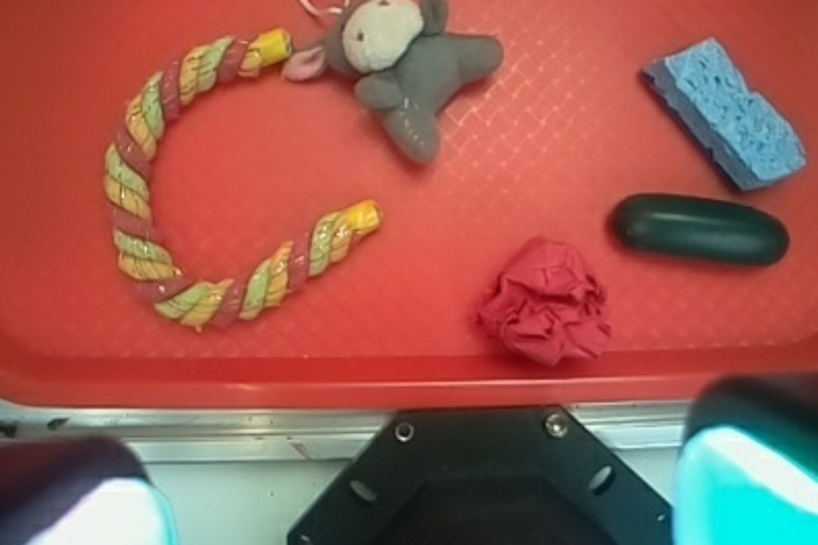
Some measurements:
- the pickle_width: 2.7 cm
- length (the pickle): 7.6 cm
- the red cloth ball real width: 4.7 cm
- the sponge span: 7.0 cm
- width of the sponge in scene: 3.2 cm
